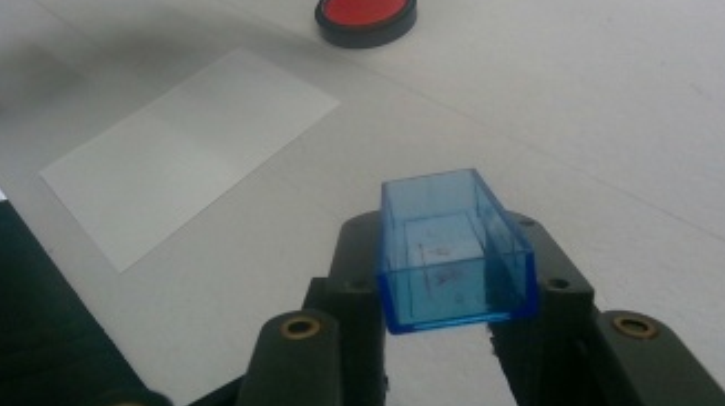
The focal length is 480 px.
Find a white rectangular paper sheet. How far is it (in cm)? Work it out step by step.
Pixel: (134, 183)
Edge pixels: (81, 222), (279, 68)
Size in the image = √((279 - 81)² + (222 - 68)²) = 251 px
True size ≈ 14.6 cm
Distance from the camera = focal length · true size / size in the image = 480 · 14.6 / 251 = 27.9 cm
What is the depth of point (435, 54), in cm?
29.8
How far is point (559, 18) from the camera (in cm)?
30.3
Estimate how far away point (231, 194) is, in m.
0.252
